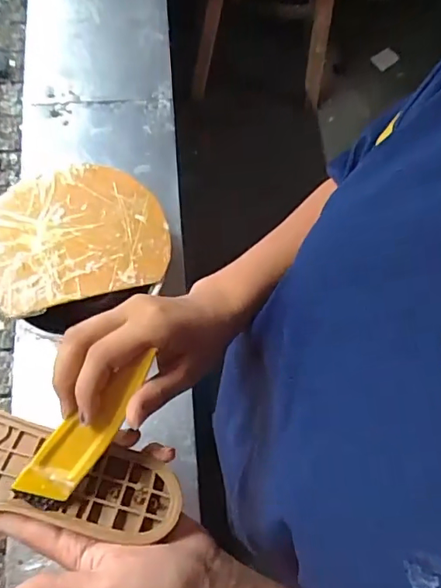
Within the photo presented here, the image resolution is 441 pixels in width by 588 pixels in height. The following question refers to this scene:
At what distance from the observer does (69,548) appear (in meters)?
0.297

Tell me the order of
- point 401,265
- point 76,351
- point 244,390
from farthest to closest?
point 244,390
point 76,351
point 401,265

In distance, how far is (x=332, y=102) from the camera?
170.9 cm

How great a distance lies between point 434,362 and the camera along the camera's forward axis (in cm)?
22.4

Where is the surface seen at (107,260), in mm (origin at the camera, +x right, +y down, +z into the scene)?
(-147, -42, 641)

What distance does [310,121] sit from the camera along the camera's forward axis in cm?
173.0

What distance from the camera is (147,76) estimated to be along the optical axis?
0.831 metres

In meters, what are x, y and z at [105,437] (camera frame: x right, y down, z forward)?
(-0.071, 0.089, 0.303)

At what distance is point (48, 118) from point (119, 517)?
678 mm

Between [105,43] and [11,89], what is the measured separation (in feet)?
0.578

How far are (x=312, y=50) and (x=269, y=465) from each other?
1490 millimetres

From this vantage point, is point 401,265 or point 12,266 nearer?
point 401,265

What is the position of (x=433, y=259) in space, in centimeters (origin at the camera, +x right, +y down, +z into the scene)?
(9.7, -1.5, 24.0)

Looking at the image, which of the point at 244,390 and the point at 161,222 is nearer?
the point at 244,390

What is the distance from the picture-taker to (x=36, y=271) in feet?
2.057

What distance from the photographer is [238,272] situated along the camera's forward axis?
394 mm

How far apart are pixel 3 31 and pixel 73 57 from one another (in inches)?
6.58

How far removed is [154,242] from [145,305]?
354 millimetres

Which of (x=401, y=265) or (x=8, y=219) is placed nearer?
(x=401, y=265)

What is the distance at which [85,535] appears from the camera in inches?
11.78

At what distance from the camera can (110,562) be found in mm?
279

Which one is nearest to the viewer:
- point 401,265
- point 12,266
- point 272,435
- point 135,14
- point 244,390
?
point 401,265

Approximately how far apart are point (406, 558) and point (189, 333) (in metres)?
0.172
